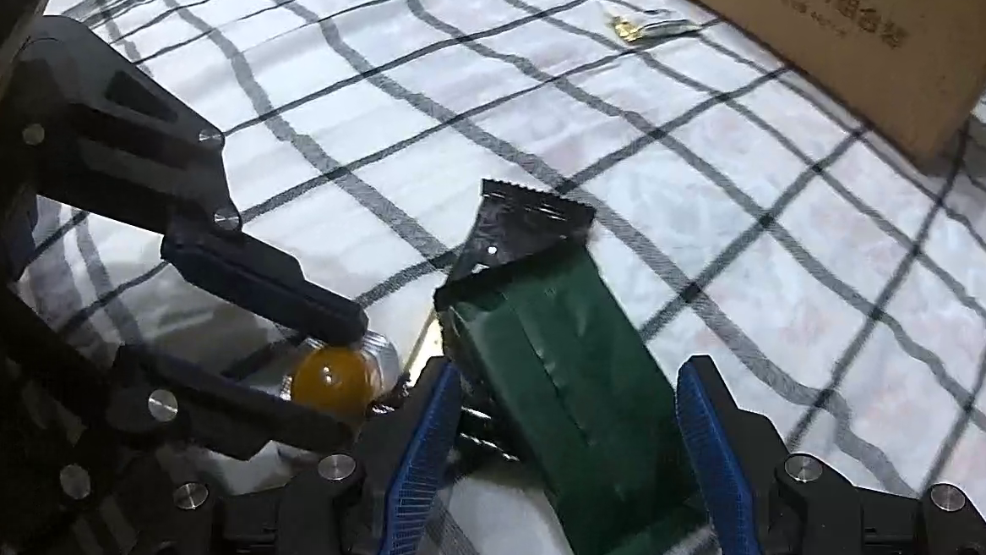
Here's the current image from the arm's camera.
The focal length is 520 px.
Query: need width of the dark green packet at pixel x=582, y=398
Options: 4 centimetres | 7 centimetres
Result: 4 centimetres
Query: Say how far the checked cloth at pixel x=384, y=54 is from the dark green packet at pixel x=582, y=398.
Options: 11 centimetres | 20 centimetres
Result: 20 centimetres
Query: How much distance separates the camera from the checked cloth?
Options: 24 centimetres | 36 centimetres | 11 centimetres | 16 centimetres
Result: 24 centimetres
